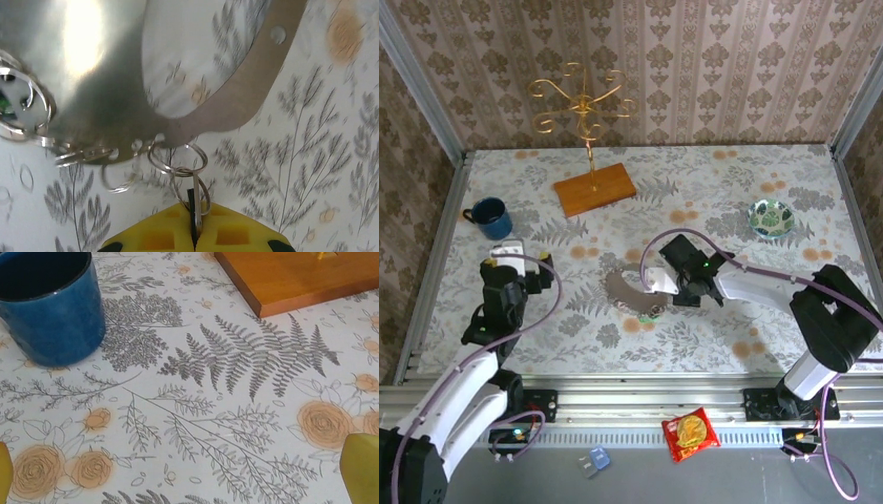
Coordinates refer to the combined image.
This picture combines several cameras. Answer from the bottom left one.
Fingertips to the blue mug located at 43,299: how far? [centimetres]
17.7
